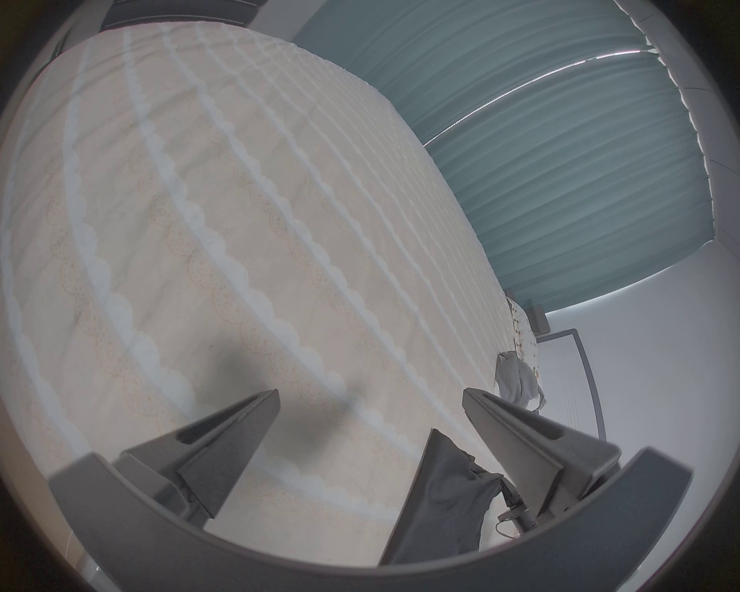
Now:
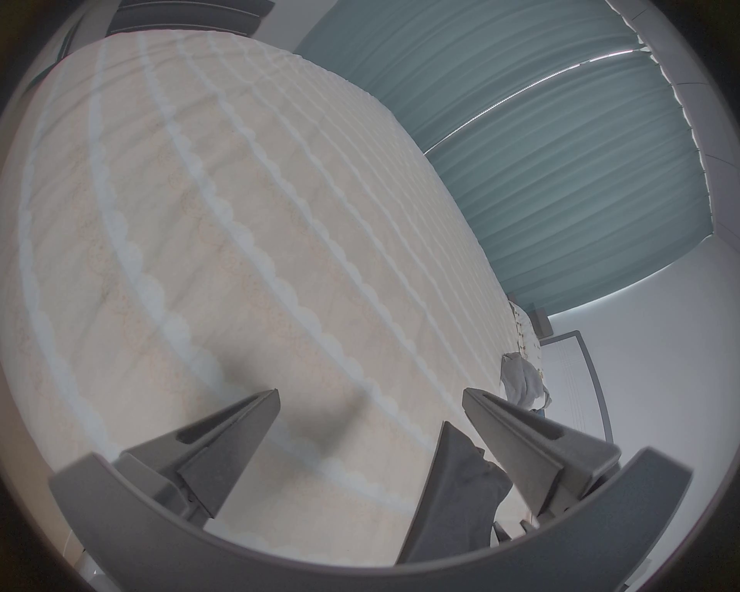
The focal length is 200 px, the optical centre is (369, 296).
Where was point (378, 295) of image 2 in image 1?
[365, 300]
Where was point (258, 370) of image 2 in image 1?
[231, 390]
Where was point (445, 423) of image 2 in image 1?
[433, 431]
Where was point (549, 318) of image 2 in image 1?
[547, 315]
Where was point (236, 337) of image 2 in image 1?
[206, 356]
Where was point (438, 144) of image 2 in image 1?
[439, 136]
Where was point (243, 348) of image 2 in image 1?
[214, 368]
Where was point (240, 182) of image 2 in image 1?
[214, 183]
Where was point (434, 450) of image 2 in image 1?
[422, 459]
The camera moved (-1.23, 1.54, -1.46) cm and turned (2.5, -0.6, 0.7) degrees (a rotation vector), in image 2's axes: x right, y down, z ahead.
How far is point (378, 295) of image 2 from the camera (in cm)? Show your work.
Match in image 1: (365, 300)
Lens distortion: small
Without the rotation = (365, 300) rotated by (-2.5, 0.6, -0.7) degrees = (367, 309)
Disparity in y = 309 - 295 = 14 px
Pixels from centre = 309 - 296 = 13 px
Depth = (focal length * move down - pixels from centre * move ahead) / disparity = (200 * 1.54 - 13 * (-1.46)) / 14 = (308 - (-18.98)) / 14 = 326.98 / 14 = 23.4 cm
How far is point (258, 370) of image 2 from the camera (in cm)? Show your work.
Match in image 1: (231, 390)
Lens distortion: too large to triangulate
Estimated depth: about 11.5 cm
